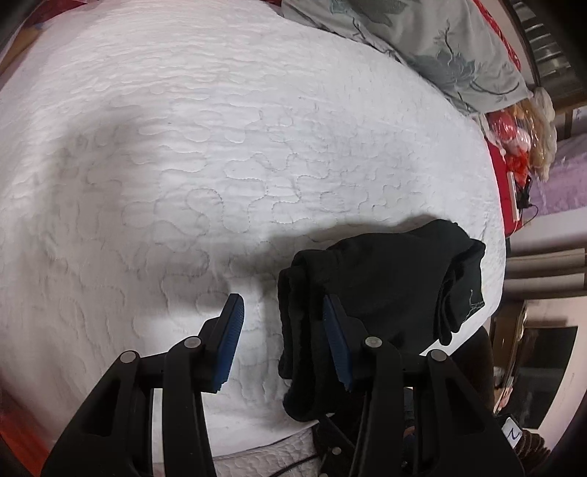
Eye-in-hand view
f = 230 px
nearer the camera? the pants at (382, 290) or point (387, 167)
=> Closer: the pants at (382, 290)
How far is point (190, 105) from where the picture was taken? I need it in inches.
=> Estimated at 5.4 inches.
How far does point (114, 116) lie from the point of view of this shot? I need it in inches.
=> Depth: 4.5 inches.
Is point (376, 317) at less than 15 inches from the camera? (yes/no)
=> Yes.
Along the viewing direction, how far away is point (194, 244)? I need it in inches.
=> 5.1 inches.
Depth of point (250, 298) from the viewer? I need it in inches.
=> Somewhere near 5.6 inches.
